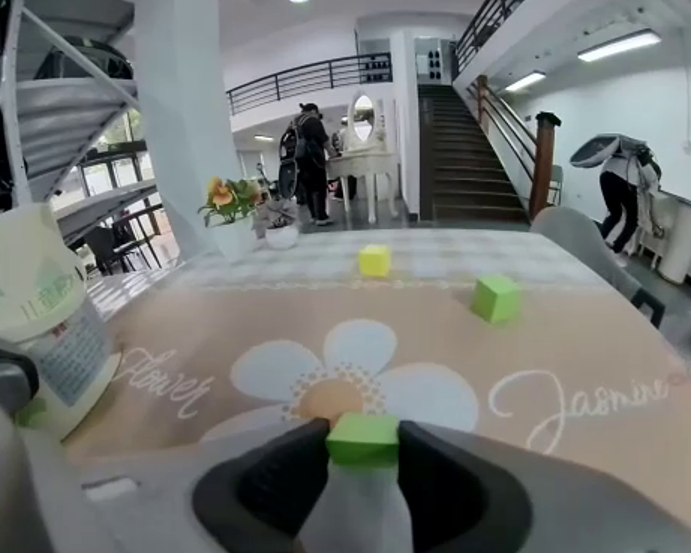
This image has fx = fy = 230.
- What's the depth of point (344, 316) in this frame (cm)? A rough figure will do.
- Approximately 21 cm.
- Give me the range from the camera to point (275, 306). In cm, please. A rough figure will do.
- Approximately 24 cm.
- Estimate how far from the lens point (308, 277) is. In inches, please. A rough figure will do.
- Approximately 12 in.
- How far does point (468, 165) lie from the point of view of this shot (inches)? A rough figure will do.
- Approximately 110 in.
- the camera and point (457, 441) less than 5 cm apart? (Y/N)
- N.
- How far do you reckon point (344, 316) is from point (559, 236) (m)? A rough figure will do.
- Approximately 0.79 m.
